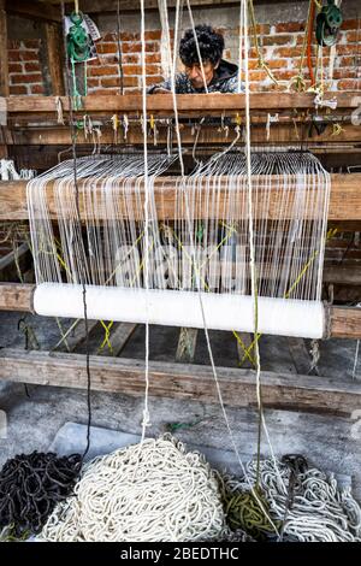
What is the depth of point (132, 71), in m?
3.307
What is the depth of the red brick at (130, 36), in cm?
322.9
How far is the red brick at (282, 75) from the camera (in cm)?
318.0
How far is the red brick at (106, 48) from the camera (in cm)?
329.9
